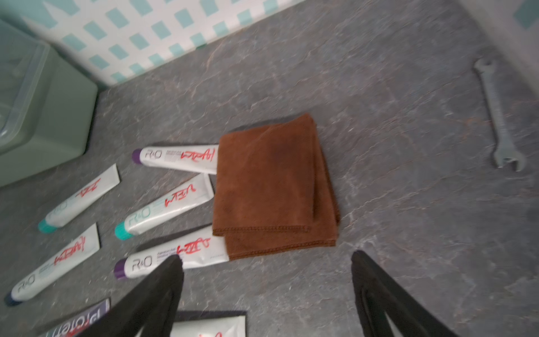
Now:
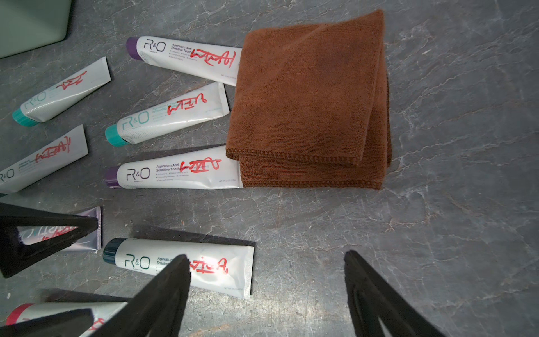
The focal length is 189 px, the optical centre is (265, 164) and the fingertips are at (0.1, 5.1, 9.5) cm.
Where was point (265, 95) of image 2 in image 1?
[238, 182]
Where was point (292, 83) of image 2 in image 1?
[256, 170]
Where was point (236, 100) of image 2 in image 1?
[217, 187]
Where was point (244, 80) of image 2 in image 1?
[221, 172]
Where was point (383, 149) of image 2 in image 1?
[330, 212]
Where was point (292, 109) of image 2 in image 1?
[258, 190]
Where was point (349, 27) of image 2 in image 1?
[288, 127]
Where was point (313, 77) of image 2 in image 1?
[270, 164]
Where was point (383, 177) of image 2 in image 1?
[337, 234]
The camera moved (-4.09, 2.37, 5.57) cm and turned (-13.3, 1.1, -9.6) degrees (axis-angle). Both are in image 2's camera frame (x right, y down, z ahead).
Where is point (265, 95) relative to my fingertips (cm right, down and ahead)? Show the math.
Match in image 1: (238, 182)
Lens distortion: small, but non-square pixels can throw off triangulation
Depth by eye: about 20.1 cm
Right of the camera: about 0.0 cm
Down from the camera: about -6.9 cm
Offset = (right, down, depth) - fingertips = (0.0, -6.9, 20.1) - (0.1, 5.1, 9.5) = (-0.1, -12.0, 10.6) cm
Would the fingertips close on that exact spot? no
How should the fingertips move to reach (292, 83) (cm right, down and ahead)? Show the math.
Match in image 1: (256, 170)
Lens distortion: small, but non-square pixels can throw off triangulation
Depth by eye: about 19.4 cm
Right of the camera: about 2.7 cm
Down from the camera: about -7.7 cm
Offset = (right, down, depth) - fingertips = (2.7, -7.7, 19.4) - (0.1, 5.1, 9.5) = (2.6, -12.8, 9.9) cm
Would the fingertips close on that exact spot? no
